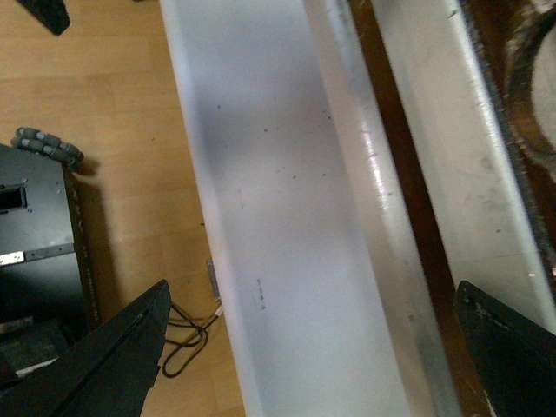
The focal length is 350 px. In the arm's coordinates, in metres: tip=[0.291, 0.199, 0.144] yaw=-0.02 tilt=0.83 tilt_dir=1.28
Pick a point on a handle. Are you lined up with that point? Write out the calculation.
Handle: pixel (391, 217)
Going straight down, the gripper lands at: (227, 299)
Offset right in the picture ≈ 0.032 m
Offset up in the picture ≈ 0.025 m
Picture right, in the arm's axes = (cos(yaw), sin(yaw)) = (cos(-0.02), sin(-0.02)) = (1.000, -0.020)
Picture up, in the arm's axes = (-sin(yaw), cos(yaw)) = (0.020, 1.000)
Move = offset right * picture right + offset up * picture up = 0.032 * (1.000, -0.020) + 0.025 * (0.020, 1.000) = (0.033, 0.024) m
New position = tip + move = (0.291, 0.199) + (0.033, 0.024) = (0.324, 0.223) m
Distance to move = sqrt(0.033^2 + 0.024^2) = 0.041 m
Lined up (within 0.02 m)? 0.041 >= 0.02, so no
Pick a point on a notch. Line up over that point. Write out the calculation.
Notch: pixel (530, 78)
Going straight down, the gripper lands at: (227, 299)
Offset right in the picture ≈ 0.044 m
Offset up in the picture ≈ 0.052 m
Picture right, in the arm's axes = (cos(yaw), sin(yaw)) = (cos(-0.02), sin(-0.02)) = (1.000, -0.020)
Picture up, in the arm's axes = (-sin(yaw), cos(yaw)) = (0.020, 1.000)
Move = offset right * picture right + offset up * picture up = 0.044 * (1.000, -0.020) + 0.052 * (0.020, 1.000) = (0.045, 0.051) m
New position = tip + move = (0.291, 0.199) + (0.045, 0.051) = (0.336, 0.250) m
Distance to move = sqrt(0.045^2 + 0.051^2) = 0.068 m
Lined up already (within 0.02 m)? 0.068 >= 0.02, so no
